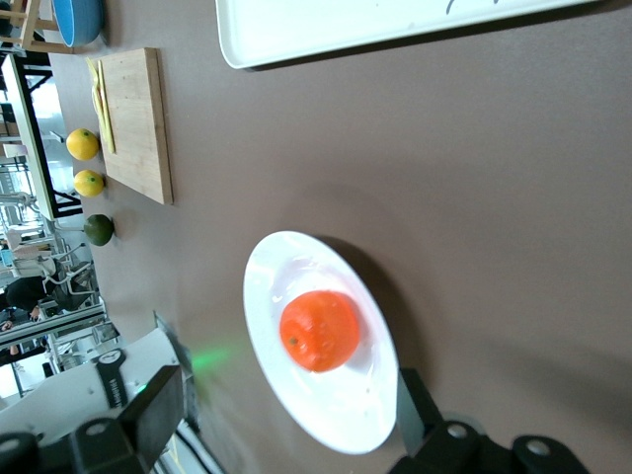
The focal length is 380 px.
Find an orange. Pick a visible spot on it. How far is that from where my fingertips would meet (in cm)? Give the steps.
Where the fingertips would meet: at (293, 377), depth ~ 16.4 cm
Orange: at (319, 330), depth ~ 31.3 cm
Ahead = object depth - fingertip depth = 31.3 - 16.4 = 14.9 cm
Right of the fingertips ~ 1.2 cm
Down from the fingertips ~ 1.5 cm
Straight-line distance = sqrt(ahead**2 + right**2 + down**2) = sqrt(14.9**2 + 1.2**2 + 1.5**2) = 15.0 cm
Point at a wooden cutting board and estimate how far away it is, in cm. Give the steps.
Position in the image: (139, 160)
Edge pixels: (124, 52), (139, 192)
Apparent span = sqrt((139 - 124)**2 + (192 - 52)**2) = 141 px
Physical span ~ 23.0 cm
Depth = focal length * physical span / apparent span = 380 * 23.0 / 141 = 62.0 cm
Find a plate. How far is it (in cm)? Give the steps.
Position in the image: (343, 405)
Edge pixels: (271, 234), (372, 449)
Apparent span = sqrt((372 - 271)**2 + (449 - 234)**2) = 238 px
Physical span ~ 20.6 cm
Depth = focal length * physical span / apparent span = 380 * 20.6 / 238 = 32.9 cm
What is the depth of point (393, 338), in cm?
32.4
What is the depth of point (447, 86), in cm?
24.2
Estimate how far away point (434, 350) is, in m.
0.295
